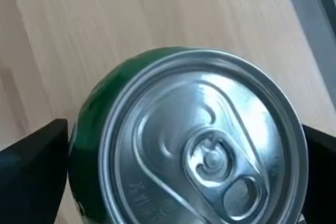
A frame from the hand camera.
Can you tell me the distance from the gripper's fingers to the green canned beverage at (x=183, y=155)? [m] About 0.033 meters from the green canned beverage at (x=183, y=155).
